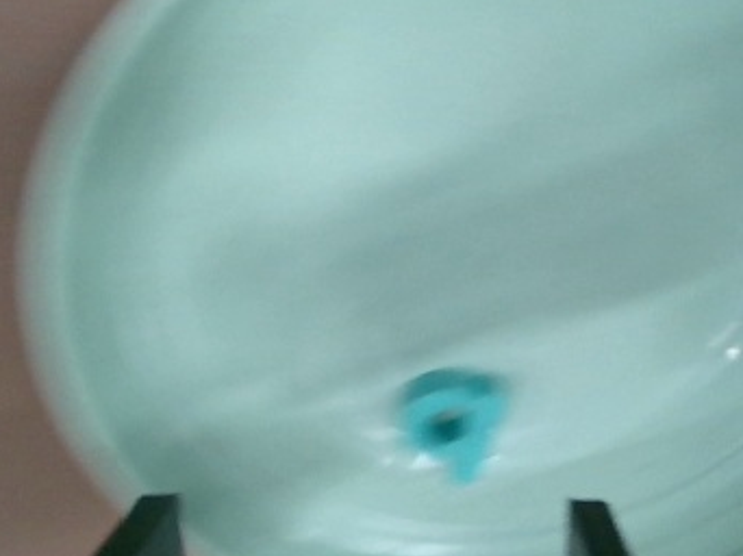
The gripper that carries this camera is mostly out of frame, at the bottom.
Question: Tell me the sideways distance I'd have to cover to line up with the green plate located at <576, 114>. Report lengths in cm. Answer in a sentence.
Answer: To line the gripper up with the green plate located at <576, 114>, it needs to move 4.0 centimetres to the right.

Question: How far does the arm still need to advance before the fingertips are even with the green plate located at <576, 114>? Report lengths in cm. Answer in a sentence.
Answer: Looking down the gripper's axis, the fingertips are behind the green plate located at <576, 114> by 1.9 centimetres.

